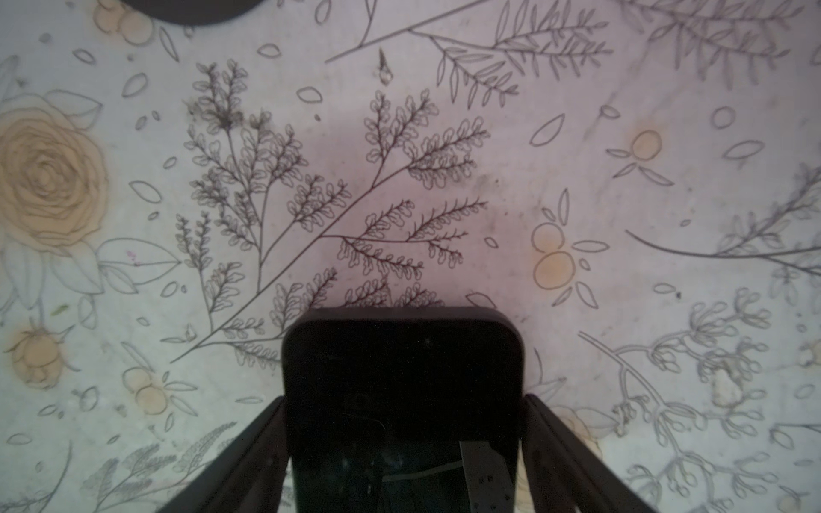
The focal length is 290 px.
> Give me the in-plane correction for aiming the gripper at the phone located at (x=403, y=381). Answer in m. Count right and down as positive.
[+0.000, -0.018]
